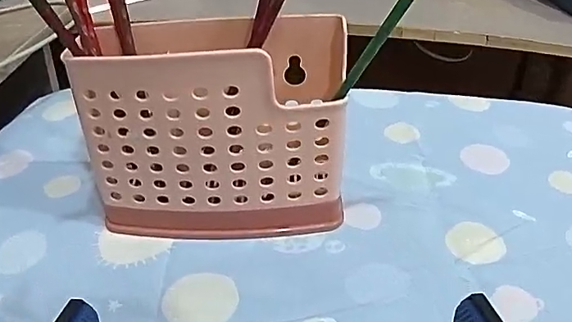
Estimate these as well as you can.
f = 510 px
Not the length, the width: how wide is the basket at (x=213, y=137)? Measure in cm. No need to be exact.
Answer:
18 centimeters
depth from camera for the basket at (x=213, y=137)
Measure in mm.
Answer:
324 millimeters
